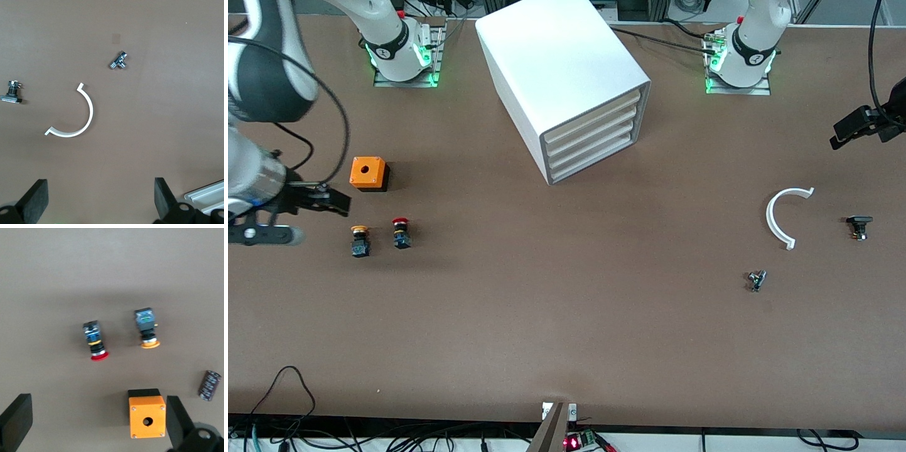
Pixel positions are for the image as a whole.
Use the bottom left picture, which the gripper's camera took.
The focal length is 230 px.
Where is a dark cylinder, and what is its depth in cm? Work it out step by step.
Position in the image: (209, 385)
Opposite edges: (203, 399), (214, 371)
Span in pixels = sqrt((214 - 203)^2 + (399 - 371)^2) = 30 px
Actual span: about 6.8 cm
Depth = focal length * actual span / span in pixels = 230 * 6.8 / 30 = 52.1 cm
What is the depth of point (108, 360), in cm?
50.3
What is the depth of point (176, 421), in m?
0.12
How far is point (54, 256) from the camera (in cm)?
45.0
